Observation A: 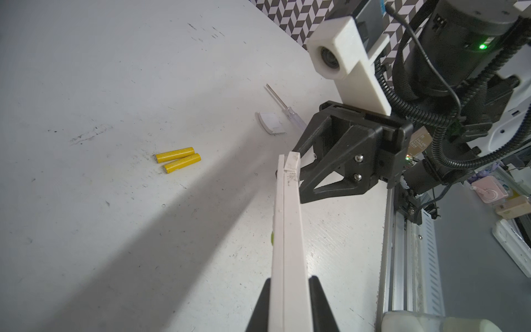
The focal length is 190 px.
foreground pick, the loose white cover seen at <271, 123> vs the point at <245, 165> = point at <245, 165>
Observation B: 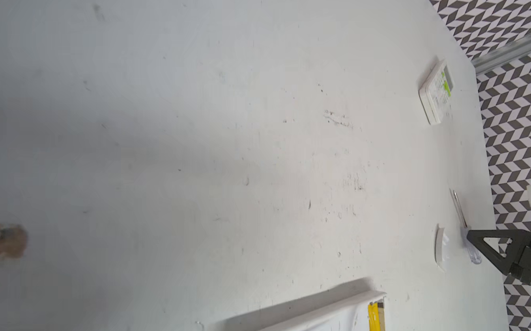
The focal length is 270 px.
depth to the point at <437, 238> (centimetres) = 31.6
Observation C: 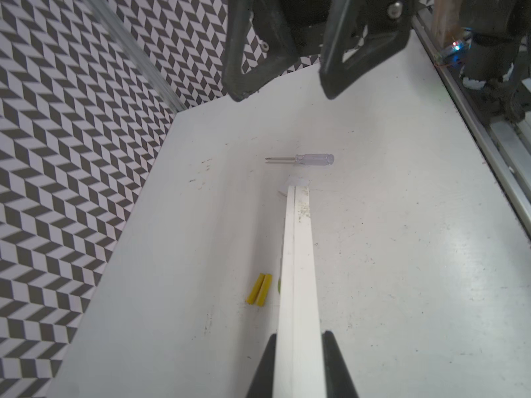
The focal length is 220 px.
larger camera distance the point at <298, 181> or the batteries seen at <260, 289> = point at <298, 181>
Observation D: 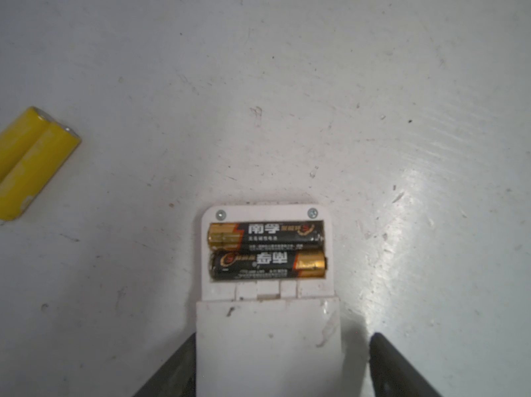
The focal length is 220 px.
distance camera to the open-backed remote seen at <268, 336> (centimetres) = 7.9
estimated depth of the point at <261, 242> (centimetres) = 8.6
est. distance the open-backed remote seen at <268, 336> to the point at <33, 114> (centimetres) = 12.7
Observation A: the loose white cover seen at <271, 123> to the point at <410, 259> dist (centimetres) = 35.0
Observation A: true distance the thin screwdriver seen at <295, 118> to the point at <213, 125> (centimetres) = 17.3
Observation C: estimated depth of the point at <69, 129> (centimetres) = 53.8
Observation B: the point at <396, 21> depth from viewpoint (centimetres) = 36.3
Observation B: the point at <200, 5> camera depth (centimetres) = 18.2
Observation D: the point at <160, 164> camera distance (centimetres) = 10.7
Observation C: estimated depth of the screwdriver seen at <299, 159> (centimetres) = 42.3
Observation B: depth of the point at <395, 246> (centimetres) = 25.1
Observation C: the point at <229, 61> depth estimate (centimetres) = 14.3
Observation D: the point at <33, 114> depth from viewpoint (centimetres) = 10.5
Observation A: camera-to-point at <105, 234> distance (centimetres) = 17.5
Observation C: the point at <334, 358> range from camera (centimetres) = 6.6
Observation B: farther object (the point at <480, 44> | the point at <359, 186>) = point at <480, 44>
